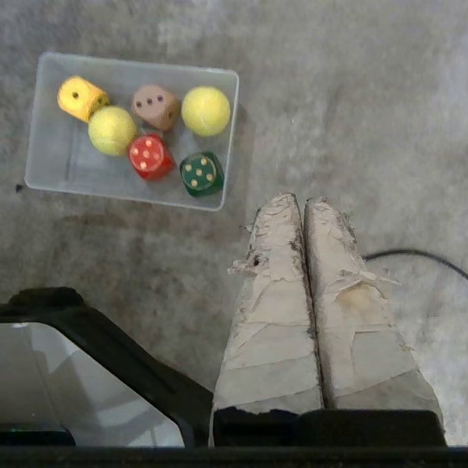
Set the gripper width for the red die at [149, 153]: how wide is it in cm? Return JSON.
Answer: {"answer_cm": 5.2}
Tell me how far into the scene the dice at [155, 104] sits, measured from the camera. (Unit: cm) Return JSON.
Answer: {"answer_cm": 56.0}
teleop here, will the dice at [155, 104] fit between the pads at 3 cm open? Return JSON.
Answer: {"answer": false}
